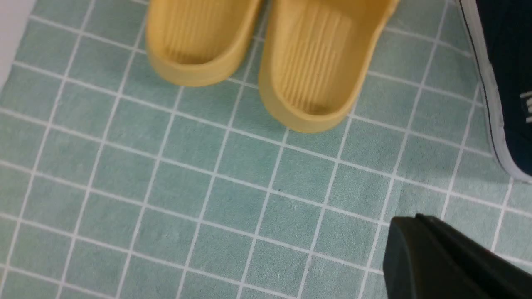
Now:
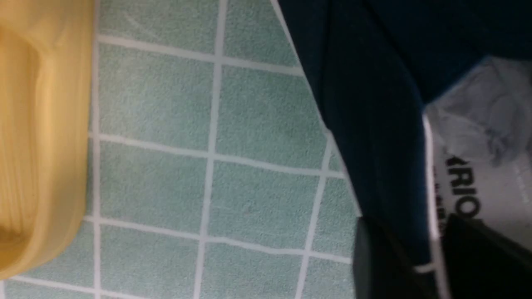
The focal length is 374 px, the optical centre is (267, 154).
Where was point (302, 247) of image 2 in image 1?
[460, 143]
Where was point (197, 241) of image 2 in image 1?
[403, 133]
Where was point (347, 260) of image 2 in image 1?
[484, 155]
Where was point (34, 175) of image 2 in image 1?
[345, 76]
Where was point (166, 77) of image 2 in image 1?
[409, 45]
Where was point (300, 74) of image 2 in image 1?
[471, 52]
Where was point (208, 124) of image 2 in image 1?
[423, 70]
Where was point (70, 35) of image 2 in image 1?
[387, 15]
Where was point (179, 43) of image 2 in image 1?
[418, 32]
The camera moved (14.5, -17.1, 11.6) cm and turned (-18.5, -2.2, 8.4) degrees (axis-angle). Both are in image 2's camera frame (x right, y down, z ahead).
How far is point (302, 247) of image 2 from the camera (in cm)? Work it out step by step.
Same point in image 1: (460, 143)
Lens distortion: small
Corrected for the turn = (460, 143) rotated by (18.5, 2.2, -8.4) degrees = (481, -18)
Disparity in y = -18 - 247 = -265 px
Pixels from centre = -18 - 154 = -172 px
Depth = (focal length × move down - pixels from centre × move ahead) / disparity = (374 × (-17.1) - (-172) × 11.6) / (-265) = (-6395.4 - (-1995.2)) / (-265) = -4400.2 / (-265) = 16.6 cm
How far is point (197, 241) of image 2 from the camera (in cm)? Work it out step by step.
Same point in image 1: (403, 133)
Lens distortion: small
Corrected for the turn = (403, 133) rotated by (18.5, 2.2, -8.4) degrees = (417, -20)
Disparity in y = -20 - 241 = -261 px
Pixels from centre = -20 - 154 = -174 px
Depth = (focal length × move down - pixels from centre × move ahead) / disparity = (374 × (-17.1) - (-174) × 11.6) / (-261) = (-6395.4 - (-2018.4)) / (-261) = -4377 / (-261) = 16.8 cm
